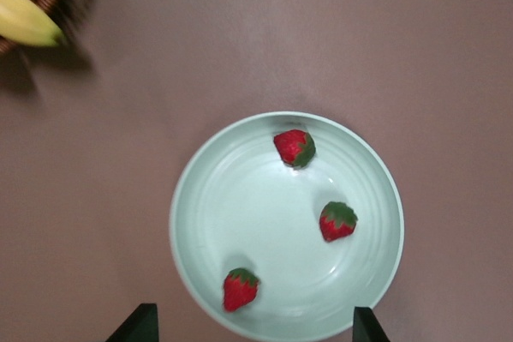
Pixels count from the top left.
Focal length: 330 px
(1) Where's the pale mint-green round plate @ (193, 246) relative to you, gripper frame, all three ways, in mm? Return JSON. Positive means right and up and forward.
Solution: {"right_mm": -66, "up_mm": 7, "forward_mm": 139}
